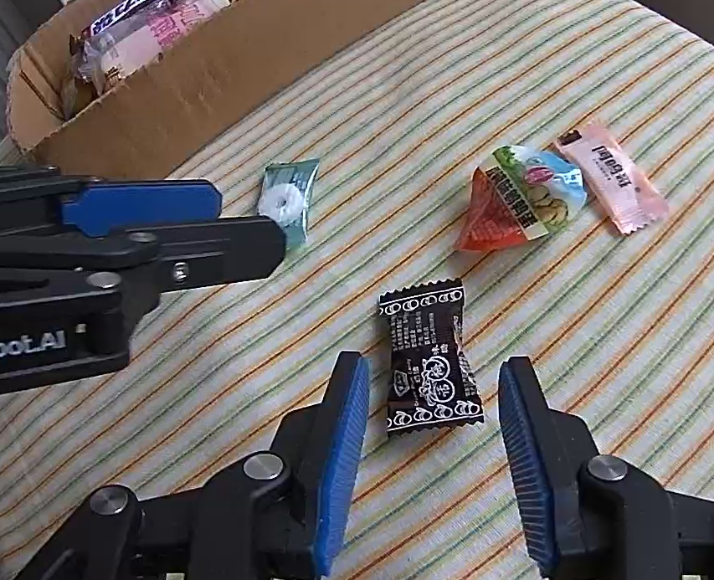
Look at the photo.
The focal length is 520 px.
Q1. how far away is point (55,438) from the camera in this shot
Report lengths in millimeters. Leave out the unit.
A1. 188

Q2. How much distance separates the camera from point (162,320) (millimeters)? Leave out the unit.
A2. 198

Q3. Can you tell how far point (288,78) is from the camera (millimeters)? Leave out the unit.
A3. 239

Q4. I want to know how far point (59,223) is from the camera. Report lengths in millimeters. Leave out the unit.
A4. 153

